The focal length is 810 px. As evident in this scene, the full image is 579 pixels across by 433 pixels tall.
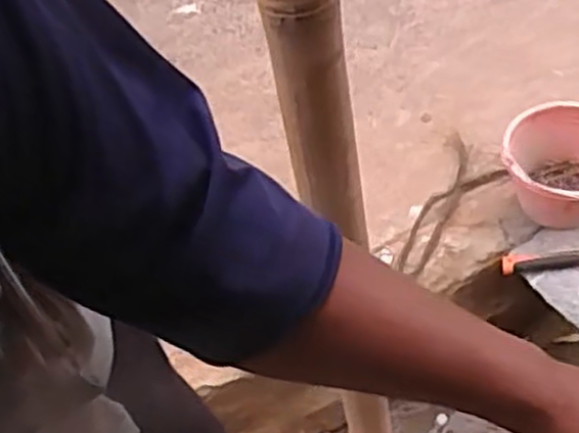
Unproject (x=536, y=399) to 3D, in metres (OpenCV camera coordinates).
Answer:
(0.122, 0.090, 0.388)

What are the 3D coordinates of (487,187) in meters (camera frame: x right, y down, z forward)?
(0.442, -0.065, 1.795)

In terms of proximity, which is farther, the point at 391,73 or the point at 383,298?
the point at 391,73

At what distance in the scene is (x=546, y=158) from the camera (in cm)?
174.6

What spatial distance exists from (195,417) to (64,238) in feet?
1.478

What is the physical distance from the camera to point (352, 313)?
391 millimetres

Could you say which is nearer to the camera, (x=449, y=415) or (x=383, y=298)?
(x=383, y=298)

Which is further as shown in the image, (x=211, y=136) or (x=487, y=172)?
(x=487, y=172)

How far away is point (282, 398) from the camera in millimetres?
1644

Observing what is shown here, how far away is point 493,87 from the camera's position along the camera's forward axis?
6.701 ft

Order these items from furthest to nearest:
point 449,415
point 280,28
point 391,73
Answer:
point 391,73, point 449,415, point 280,28

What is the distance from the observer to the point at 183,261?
0.361m

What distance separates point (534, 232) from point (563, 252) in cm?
9.5

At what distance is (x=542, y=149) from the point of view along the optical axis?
1.745m

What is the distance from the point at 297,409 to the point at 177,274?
53.44 inches

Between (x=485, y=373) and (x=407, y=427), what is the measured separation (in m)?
1.520

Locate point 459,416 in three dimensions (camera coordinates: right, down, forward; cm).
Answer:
(39.1, 45.8, 181.0)

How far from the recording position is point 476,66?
2159 mm

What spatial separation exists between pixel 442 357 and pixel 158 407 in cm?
40.9

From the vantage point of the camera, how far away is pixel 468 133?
76.77 inches

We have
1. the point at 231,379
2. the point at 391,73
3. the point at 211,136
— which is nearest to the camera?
the point at 211,136

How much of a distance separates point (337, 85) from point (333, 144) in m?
0.059

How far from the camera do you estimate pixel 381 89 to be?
2.125 metres
